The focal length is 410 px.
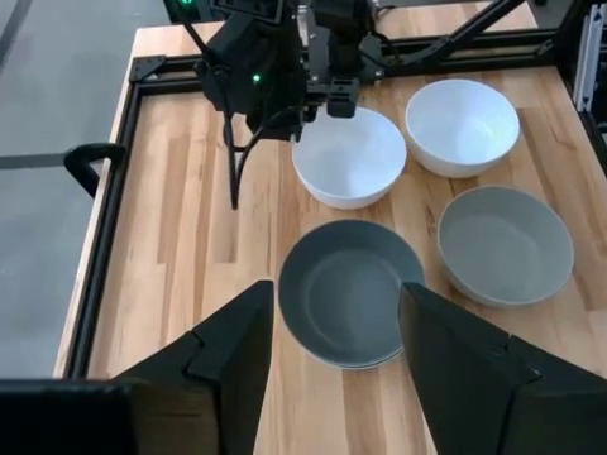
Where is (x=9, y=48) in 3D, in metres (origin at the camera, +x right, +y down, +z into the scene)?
(-1.623, -0.987, 2.251)

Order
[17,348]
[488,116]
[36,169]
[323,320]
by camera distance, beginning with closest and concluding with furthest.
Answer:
[323,320], [488,116], [17,348], [36,169]

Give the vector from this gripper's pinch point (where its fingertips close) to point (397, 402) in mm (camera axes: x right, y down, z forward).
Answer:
(99, 185, 365)

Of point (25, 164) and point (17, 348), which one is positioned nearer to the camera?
point (17, 348)

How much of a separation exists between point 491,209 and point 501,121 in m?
0.141

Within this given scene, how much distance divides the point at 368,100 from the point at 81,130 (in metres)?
1.695

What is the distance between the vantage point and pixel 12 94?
2.076m

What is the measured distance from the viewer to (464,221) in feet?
1.816

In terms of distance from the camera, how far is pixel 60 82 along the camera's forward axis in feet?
6.853

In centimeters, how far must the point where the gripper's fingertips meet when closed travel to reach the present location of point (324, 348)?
35.0

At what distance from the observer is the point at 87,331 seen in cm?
53.1

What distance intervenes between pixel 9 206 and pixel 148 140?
1.445 m

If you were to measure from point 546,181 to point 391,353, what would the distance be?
1.244ft

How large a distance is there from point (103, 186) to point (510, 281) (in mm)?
602

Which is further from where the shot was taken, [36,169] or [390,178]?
[36,169]

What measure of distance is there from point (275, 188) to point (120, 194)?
242 mm

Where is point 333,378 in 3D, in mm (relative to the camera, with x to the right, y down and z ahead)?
(36, 183, 492)

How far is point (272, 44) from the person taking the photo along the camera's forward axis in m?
0.400

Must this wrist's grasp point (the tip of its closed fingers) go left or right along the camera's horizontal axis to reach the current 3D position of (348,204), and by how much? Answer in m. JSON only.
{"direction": "right", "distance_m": 0.051}

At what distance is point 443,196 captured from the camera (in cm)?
59.9

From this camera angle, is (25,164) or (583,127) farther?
(25,164)

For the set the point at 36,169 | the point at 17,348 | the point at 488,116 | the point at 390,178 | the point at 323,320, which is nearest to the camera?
the point at 323,320

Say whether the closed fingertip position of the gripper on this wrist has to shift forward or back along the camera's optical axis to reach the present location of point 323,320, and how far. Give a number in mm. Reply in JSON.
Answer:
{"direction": "forward", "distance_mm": 363}

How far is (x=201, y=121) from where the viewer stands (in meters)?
0.699

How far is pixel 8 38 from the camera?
2.295 metres

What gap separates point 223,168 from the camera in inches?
25.60

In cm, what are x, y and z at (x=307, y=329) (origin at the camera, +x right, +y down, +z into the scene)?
(0.5, 11.4, 45.6)
